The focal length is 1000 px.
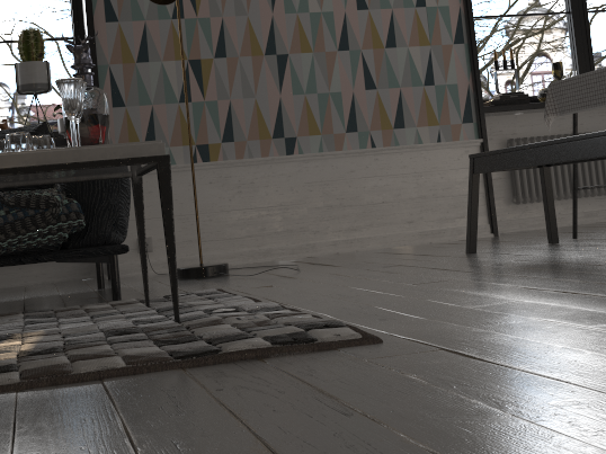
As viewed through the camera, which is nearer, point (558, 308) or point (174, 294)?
point (558, 308)

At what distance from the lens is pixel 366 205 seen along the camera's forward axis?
5.92 m

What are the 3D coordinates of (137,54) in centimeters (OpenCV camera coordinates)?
(-94, -98, 557)

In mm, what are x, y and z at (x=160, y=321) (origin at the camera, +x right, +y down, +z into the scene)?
(-390, 256, 2750)

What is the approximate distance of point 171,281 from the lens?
8.74ft

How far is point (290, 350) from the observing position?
2046 millimetres

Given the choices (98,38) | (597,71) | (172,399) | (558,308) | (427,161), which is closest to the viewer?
(172,399)

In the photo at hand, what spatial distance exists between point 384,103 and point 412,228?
766 mm

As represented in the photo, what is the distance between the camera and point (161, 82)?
5603mm

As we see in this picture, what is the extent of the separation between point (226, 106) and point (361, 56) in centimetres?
88

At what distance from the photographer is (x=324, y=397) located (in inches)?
61.6

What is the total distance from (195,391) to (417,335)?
59cm

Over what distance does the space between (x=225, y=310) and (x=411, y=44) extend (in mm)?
3563

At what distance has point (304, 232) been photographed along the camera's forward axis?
5.82m

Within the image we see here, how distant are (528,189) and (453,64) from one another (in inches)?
38.9

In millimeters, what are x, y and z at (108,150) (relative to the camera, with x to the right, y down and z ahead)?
(-515, -203, 2620)

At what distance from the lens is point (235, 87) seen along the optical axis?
572 centimetres

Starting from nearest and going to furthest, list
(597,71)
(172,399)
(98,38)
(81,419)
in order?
(81,419)
(172,399)
(597,71)
(98,38)

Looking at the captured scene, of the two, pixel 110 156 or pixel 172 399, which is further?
pixel 110 156

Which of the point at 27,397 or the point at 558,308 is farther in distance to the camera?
the point at 558,308

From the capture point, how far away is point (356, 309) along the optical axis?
2749mm

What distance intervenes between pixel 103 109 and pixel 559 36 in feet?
131

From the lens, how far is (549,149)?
3.94m
